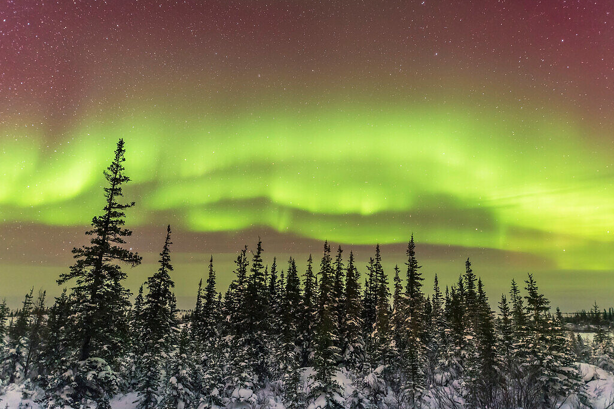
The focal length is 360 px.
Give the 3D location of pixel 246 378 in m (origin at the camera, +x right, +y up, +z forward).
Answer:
(-5.11, -14.88, 30.92)

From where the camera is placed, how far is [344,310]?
146 ft

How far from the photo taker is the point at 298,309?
45.9 meters

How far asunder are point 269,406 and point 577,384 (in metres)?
25.5

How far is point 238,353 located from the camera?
1371 inches

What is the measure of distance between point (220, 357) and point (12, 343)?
40449mm

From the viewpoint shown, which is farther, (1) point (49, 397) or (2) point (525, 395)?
(1) point (49, 397)

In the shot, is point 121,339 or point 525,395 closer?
point 525,395

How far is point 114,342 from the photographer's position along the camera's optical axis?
970 inches

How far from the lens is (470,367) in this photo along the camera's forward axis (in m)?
37.9

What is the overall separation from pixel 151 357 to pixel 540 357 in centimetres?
3482

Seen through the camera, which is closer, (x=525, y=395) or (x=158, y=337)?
(x=525, y=395)

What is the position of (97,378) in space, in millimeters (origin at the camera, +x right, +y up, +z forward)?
(-13033, -10945, 22764)

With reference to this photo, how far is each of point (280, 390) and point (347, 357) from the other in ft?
27.1

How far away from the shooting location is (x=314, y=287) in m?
47.7

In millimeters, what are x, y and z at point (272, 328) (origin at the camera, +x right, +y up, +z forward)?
(-4264, -15820, 45823)

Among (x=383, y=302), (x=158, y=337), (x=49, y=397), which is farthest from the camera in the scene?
(x=383, y=302)

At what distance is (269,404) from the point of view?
108 feet

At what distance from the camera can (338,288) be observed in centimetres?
4640

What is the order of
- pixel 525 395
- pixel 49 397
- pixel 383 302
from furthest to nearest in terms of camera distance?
pixel 383 302, pixel 49 397, pixel 525 395

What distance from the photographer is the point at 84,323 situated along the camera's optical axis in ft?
76.5

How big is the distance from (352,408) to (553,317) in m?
21.3

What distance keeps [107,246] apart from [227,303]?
26.2m
